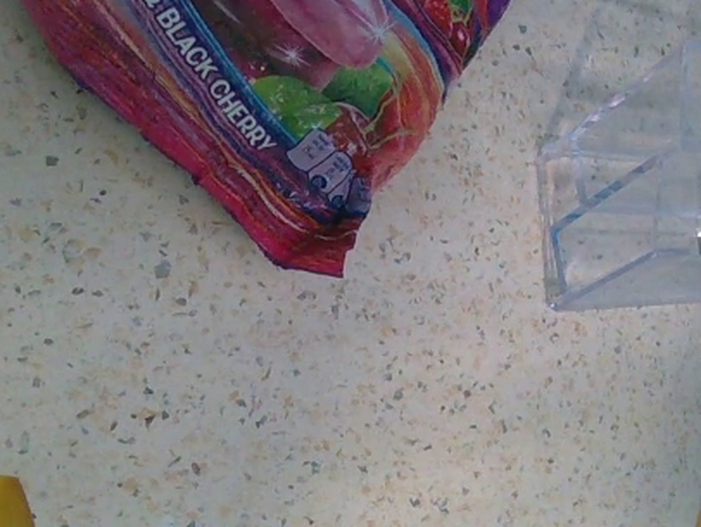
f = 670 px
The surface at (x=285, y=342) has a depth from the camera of 198 millimetres.
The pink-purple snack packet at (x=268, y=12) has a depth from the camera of 158 millimetres.
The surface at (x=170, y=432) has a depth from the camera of 178 millimetres.
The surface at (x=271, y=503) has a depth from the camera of 192 millimetres.
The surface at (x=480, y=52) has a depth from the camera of 250 millimetres.
